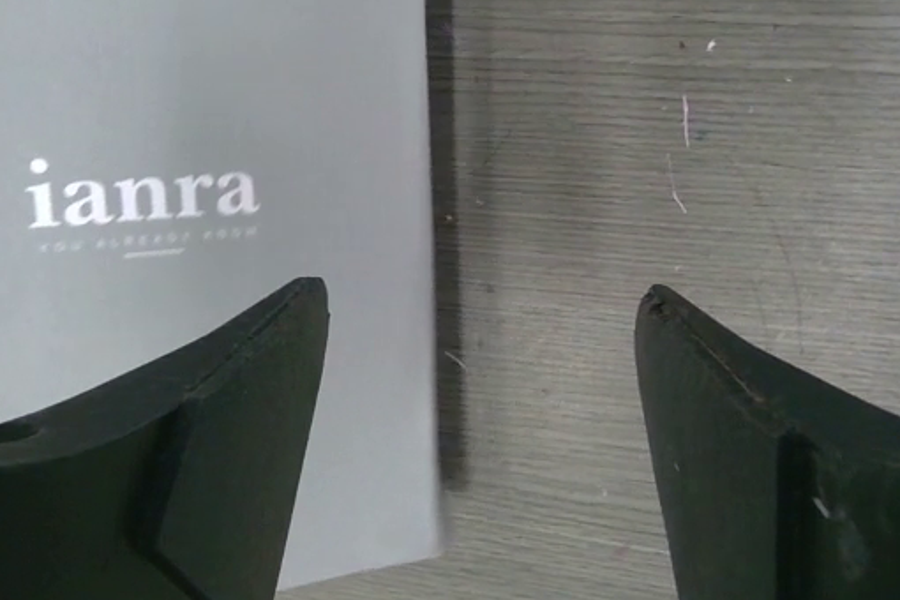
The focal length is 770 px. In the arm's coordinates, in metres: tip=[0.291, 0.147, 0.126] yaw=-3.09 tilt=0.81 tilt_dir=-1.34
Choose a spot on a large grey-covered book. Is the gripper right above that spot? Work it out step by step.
Large grey-covered book: pixel (87, 6)
Where the gripper would land: (545, 231)
Gap right in the picture: about -0.112 m
Gap up in the picture: about 0.067 m
Picture right, in the arm's axes = (cos(yaw), sin(yaw)) = (cos(-3.09), sin(-3.09)) = (-0.999, -0.052)
Picture up, in the arm's axes = (-sin(yaw), cos(yaw)) = (0.052, -0.999)
Move = gap right * picture right + gap up * picture up = -0.112 * (-0.999, -0.052) + 0.067 * (0.052, -0.999) = (0.115, -0.061) m
Target = tip + move = (0.291, 0.147) + (0.115, -0.061) = (0.406, 0.086) m
Length of the move = sqrt(0.115^2 + (-0.061)^2) = 0.130 m
Lined up (within 0.02 m)? 0.130 >= 0.02, so no
